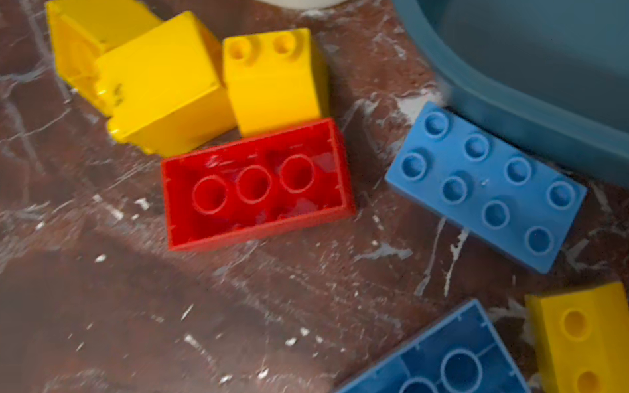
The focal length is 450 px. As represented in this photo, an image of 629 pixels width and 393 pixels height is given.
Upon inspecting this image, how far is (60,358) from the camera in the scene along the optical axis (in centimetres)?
20.2

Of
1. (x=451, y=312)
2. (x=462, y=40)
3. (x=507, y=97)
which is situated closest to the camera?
(x=507, y=97)

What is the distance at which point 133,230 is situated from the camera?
0.664 feet

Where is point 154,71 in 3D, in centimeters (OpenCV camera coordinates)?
(-5.4, -4.2, 17.3)

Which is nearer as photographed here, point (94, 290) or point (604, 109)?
point (604, 109)

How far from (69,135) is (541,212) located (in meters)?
0.197

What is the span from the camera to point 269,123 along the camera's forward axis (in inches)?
6.86

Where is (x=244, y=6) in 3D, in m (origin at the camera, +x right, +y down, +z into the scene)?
(-0.029, -0.078, 0.204)

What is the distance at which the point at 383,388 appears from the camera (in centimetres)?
14.9

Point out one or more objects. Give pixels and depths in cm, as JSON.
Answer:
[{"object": "upturned red brick", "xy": [257, 182], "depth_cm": 17.3}, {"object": "small yellow brick", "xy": [589, 348], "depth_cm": 12.3}, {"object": "studs-up blue brick", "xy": [483, 185], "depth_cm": 14.8}, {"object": "teal tub", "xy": [616, 155], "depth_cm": 9.6}]

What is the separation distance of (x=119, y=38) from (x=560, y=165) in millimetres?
174

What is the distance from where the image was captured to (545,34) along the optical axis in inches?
6.39

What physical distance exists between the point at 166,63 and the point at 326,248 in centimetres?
8.5

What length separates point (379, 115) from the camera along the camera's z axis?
7.13 inches

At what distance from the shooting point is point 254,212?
0.566 ft

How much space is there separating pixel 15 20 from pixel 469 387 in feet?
0.802

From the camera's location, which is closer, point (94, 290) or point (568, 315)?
point (568, 315)

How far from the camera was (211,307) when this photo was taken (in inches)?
7.43
